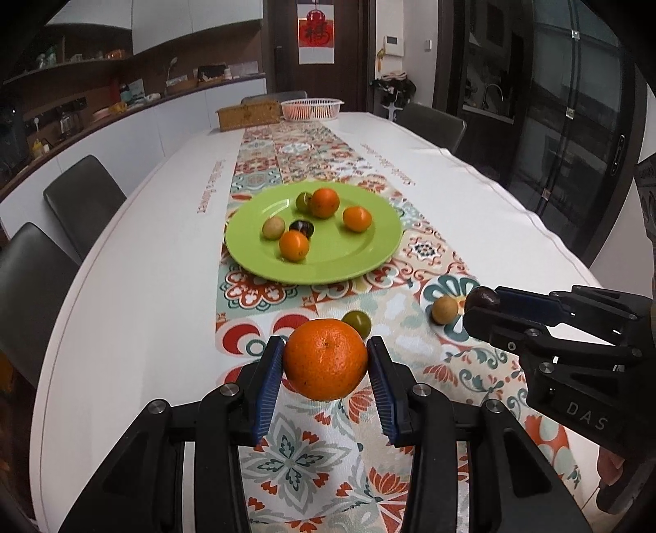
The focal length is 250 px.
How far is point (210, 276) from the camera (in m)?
0.269
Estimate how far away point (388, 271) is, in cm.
26.9
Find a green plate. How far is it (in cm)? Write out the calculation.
Position in the image: (340, 254)
Opposite edges: (225, 236), (402, 229)
Span in pixels = sqrt((402 - 225)^2 + (236 - 229)^2) = 177 px
Actual span ≈ 21.3 cm
Depth = focal length * actual span / span in pixels = 250 * 21.3 / 177 = 30.1 cm
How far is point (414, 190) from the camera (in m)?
0.414
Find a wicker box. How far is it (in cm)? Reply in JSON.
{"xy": [260, 113], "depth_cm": 82.8}
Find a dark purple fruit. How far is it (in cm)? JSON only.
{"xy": [481, 297], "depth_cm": 13.5}
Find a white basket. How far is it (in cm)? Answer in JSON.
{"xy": [304, 110], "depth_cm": 83.9}
